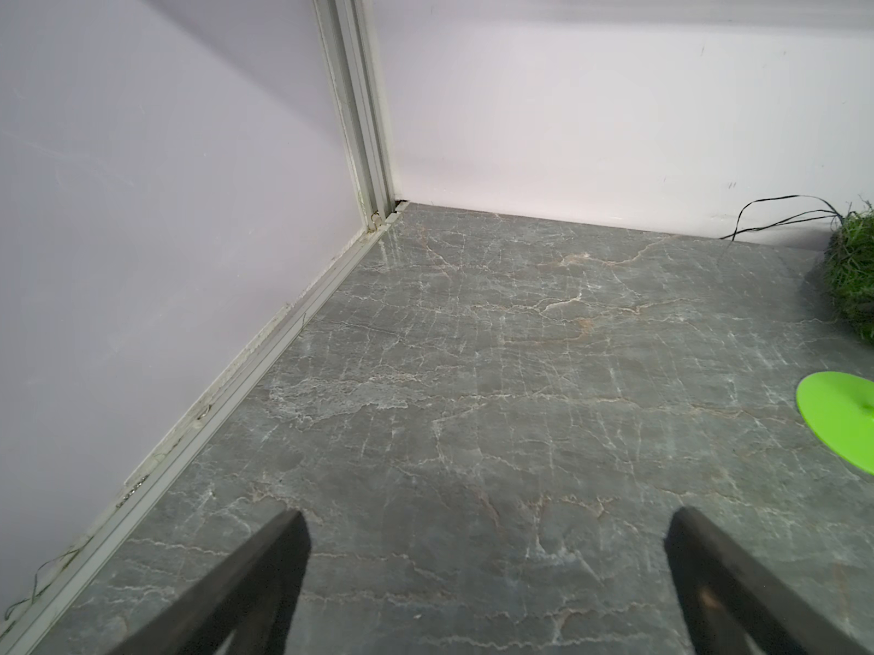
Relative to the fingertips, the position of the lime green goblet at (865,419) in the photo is higher.
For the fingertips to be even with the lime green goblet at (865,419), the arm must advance 11 cm.
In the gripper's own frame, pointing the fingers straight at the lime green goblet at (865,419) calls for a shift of 24 cm right and 6 cm down.
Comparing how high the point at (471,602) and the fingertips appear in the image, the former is lower.
